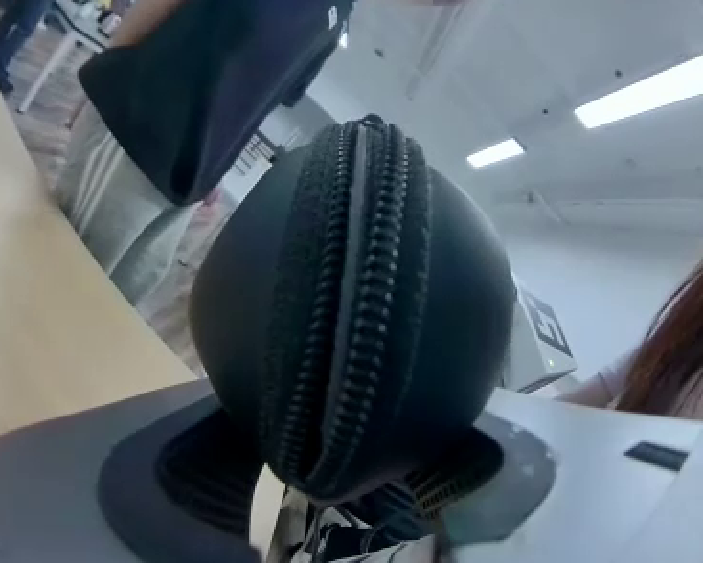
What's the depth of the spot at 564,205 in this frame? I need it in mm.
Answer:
Maybe 2866 millimetres.
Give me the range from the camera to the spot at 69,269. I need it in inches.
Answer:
Approximately 12.2 inches.
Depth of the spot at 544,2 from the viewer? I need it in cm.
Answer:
Approximately 132.1 centimetres.
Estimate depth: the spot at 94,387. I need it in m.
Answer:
Somewhere near 0.266 metres.
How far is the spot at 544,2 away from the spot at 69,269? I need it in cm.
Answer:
Roughly 292.5 centimetres.
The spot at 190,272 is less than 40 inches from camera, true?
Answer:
nope
